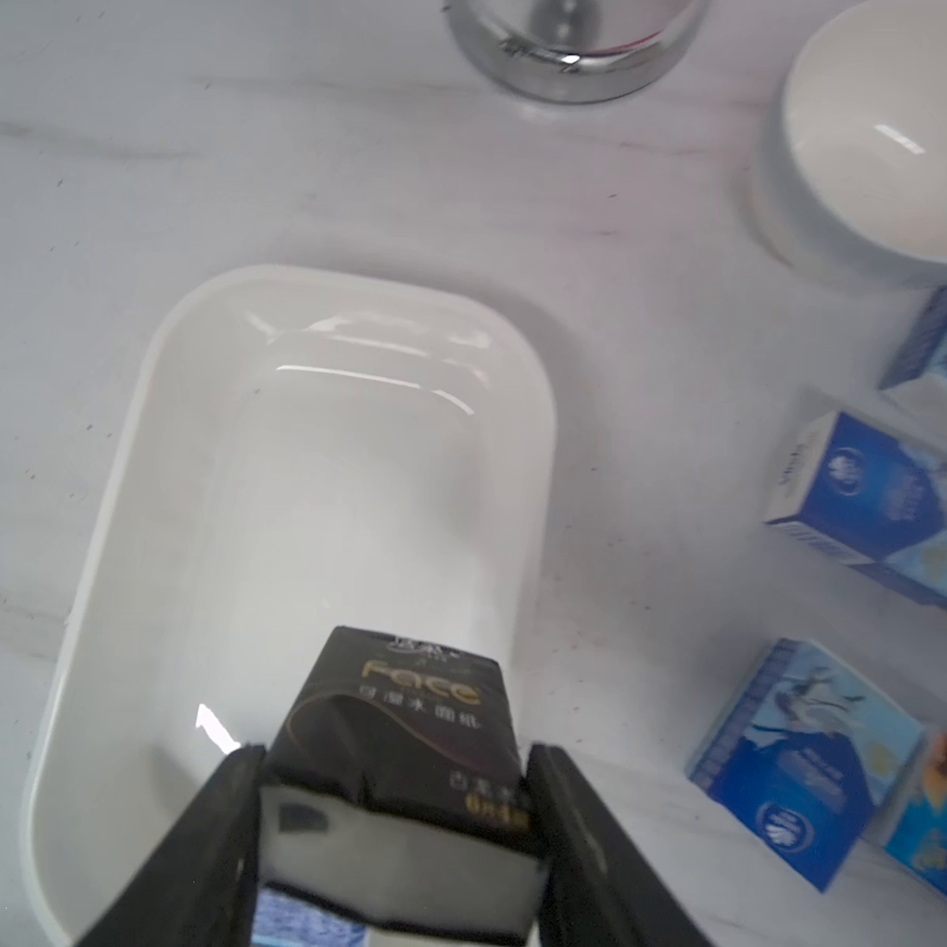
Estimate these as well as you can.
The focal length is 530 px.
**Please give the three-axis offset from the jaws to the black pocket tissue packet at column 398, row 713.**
Left by 0.001 m, then up by 0.009 m, then forward by 0.005 m

